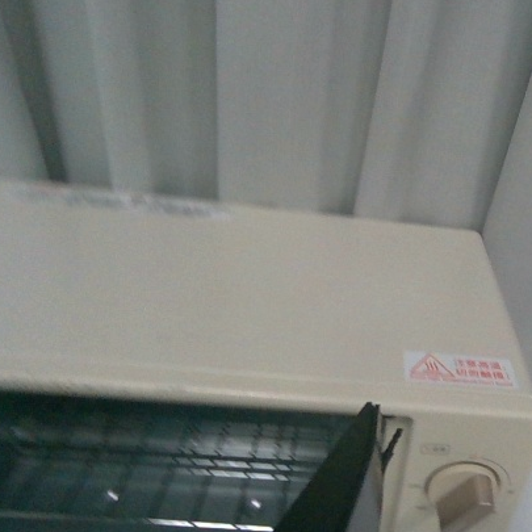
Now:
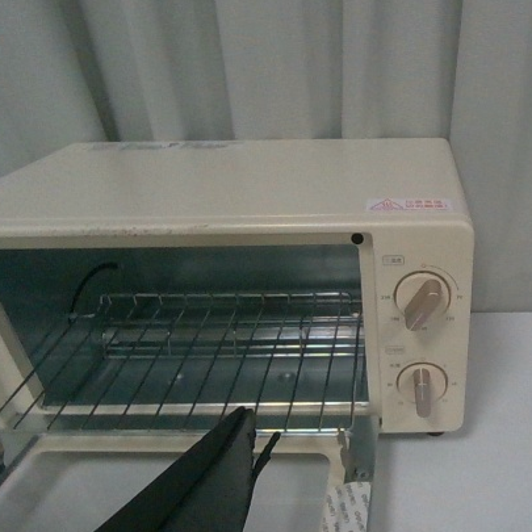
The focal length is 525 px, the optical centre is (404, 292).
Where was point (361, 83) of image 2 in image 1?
[391, 158]
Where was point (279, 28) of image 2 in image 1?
[297, 79]
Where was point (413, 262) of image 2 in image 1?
[460, 452]
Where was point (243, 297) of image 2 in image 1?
hidden
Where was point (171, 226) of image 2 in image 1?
[128, 384]
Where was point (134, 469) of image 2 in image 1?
out of view
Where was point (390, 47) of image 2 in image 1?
[434, 121]
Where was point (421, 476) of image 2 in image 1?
out of view
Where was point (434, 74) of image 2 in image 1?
[480, 157]
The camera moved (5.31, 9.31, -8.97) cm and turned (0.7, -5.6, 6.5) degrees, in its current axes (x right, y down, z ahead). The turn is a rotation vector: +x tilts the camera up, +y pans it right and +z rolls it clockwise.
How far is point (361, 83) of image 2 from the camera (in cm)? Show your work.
Match in image 1: (391, 158)
Lens distortion: small
Corrected for the turn = (391, 158) rotated by (-0.7, 5.6, -6.5) degrees = (428, 164)
Disparity in y = 164 − 83 = 81 px
Pixels from centre = 164 − 292 = -128 px
Depth = (focal length × move down − pixels from centre × move ahead) / disparity = (525 × 9.31 − (-128) × (-8.97)) / 81 = (4887.75 − 1148.16) / 81 = 3739.59 / 81 = 46.2 cm
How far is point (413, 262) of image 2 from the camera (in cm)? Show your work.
Match in image 1: (460, 452)
Lens distortion: small
Corrected for the turn = (460, 452) rotated by (-0.7, 5.6, -6.5) degrees = (531, 451)
Disparity in y = 451 − 262 = 189 px
Pixels from centre = 451 − 292 = 159 px
Depth = (focal length × move down − pixels from centre × move ahead) / disparity = (525 × 9.31 − 159 × (-8.97)) / 189 = (4887.75 − (-1426.23)) / 189 = 6313.98 / 189 = 33.4 cm
